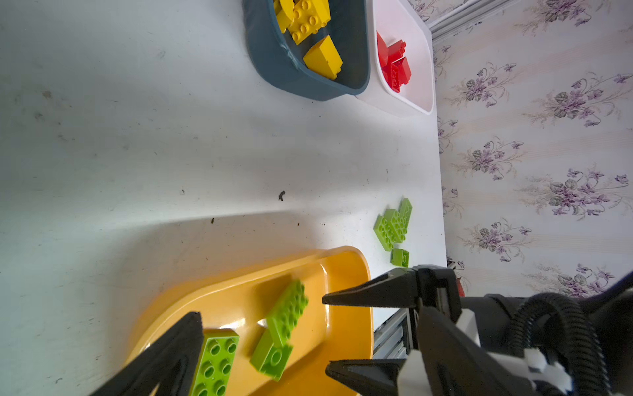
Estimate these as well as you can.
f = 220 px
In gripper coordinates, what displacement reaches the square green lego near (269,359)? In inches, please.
Left by 1.8in, down by 6.0in and forward by 2.7in.
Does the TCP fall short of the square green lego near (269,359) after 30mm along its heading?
Yes.
